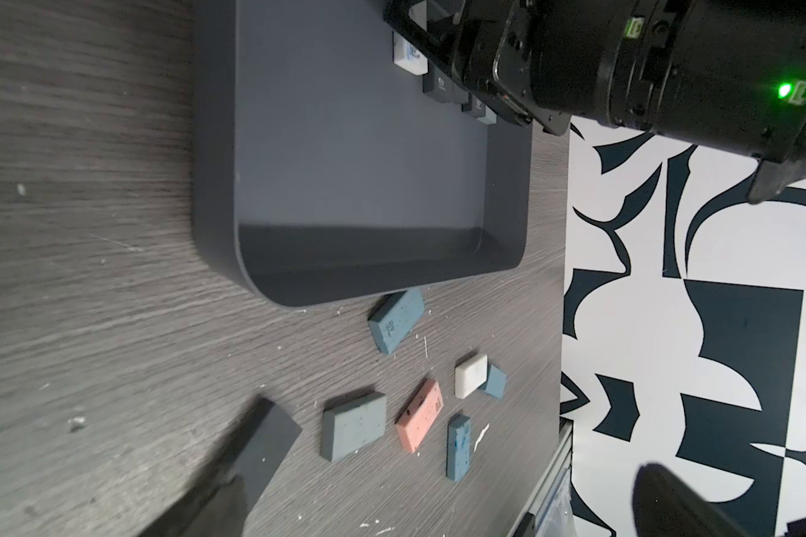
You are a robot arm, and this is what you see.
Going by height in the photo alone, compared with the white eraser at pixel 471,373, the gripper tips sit lower.
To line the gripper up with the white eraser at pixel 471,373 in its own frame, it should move 1.4 in right and 6.4 in down.
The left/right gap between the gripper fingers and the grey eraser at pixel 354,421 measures 1.8 in left.
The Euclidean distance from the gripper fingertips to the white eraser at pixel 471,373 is 10.9 in.
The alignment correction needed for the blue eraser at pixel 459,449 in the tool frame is 1.0 in right and 8.3 in down.
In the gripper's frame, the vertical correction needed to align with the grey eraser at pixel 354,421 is 3.8 in down.
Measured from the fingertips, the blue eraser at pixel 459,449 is 11.1 in away.
